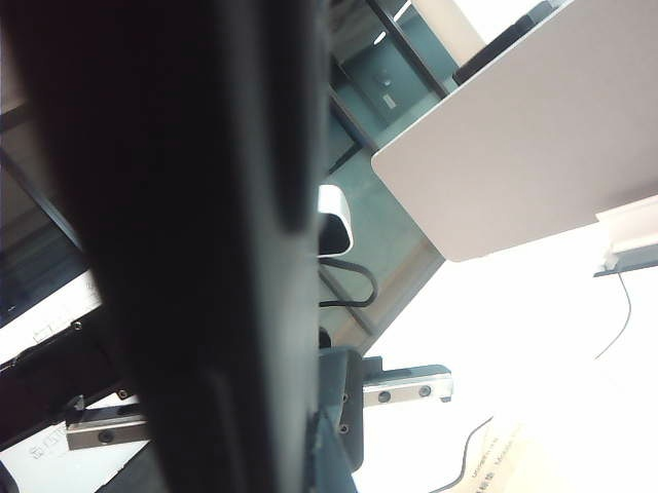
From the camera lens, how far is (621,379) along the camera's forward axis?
474 mm

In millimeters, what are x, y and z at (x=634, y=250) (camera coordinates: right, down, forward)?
(404, 7, 633)

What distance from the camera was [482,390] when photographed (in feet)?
2.00

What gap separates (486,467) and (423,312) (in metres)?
0.54

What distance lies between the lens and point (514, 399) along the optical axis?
452mm

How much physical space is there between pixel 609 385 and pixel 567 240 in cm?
36.0

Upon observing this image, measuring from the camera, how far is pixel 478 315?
77.8 cm

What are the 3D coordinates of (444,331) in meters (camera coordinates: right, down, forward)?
(0.191, 0.150, 0.814)

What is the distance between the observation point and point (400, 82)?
145.75 inches

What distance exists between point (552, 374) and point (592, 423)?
6.3 centimetres

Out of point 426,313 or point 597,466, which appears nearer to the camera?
point 597,466

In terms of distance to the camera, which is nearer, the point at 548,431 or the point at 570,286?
the point at 548,431

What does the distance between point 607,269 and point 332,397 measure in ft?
1.89

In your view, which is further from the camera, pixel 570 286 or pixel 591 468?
pixel 570 286

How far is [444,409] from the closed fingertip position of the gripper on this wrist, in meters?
0.59

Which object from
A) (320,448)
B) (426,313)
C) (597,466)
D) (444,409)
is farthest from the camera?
(426,313)

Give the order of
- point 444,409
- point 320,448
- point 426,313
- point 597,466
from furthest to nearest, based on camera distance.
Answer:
point 426,313, point 444,409, point 597,466, point 320,448

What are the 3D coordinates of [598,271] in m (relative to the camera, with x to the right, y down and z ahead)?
(0.365, 0.037, 0.649)

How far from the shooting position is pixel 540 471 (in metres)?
0.41

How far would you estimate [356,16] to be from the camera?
142.69 inches

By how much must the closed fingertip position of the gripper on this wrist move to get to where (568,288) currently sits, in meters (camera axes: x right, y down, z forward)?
(0.341, 0.024, 0.573)

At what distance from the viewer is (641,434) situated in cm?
40.8

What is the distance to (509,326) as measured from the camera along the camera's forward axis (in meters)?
0.69

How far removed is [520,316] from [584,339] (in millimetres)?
196

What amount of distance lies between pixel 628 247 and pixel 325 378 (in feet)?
2.01
